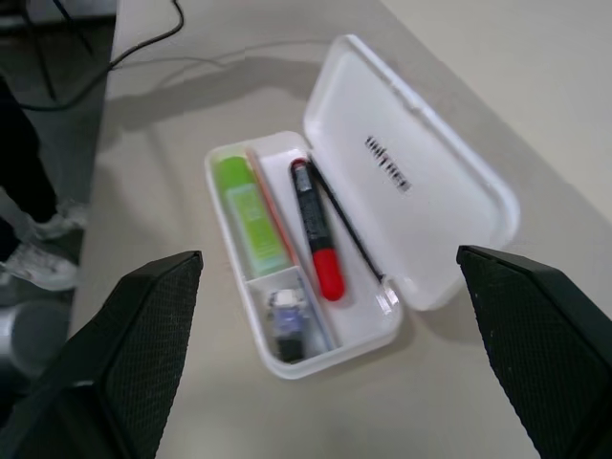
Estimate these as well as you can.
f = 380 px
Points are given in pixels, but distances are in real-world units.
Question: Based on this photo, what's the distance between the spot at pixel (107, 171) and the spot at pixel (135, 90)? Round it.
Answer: 12 cm.

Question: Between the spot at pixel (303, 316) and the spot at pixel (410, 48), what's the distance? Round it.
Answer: 39 cm.

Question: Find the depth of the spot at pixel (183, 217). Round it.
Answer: 30 cm.

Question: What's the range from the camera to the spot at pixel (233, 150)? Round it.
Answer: 32 cm.

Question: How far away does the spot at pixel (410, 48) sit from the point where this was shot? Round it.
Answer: 47 cm.

